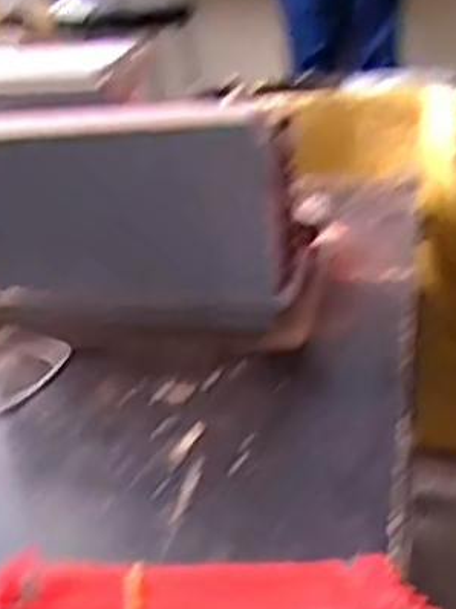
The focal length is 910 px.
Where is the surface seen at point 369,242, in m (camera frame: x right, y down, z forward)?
(0.156, -0.067, 1.016)

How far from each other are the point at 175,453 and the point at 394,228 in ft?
1.507

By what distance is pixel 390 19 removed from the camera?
245.8cm

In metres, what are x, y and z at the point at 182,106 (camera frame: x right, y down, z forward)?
(-0.035, -0.158, 0.770)

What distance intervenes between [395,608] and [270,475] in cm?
19.9

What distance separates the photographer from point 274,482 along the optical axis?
0.673 m

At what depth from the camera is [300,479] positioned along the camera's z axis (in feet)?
2.222

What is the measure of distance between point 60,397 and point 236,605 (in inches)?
12.35

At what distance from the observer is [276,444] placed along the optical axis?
27.94 inches

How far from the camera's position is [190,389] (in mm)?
776

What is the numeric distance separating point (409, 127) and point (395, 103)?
3.7cm

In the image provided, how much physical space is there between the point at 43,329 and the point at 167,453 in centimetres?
23.8

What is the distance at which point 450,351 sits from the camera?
1.386m

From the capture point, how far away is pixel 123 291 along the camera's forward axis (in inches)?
32.41

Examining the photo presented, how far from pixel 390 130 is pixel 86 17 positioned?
1.024m

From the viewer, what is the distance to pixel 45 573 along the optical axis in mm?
539

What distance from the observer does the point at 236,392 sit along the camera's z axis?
2.539ft

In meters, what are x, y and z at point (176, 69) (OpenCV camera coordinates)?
(-0.114, -0.528, 2.184)
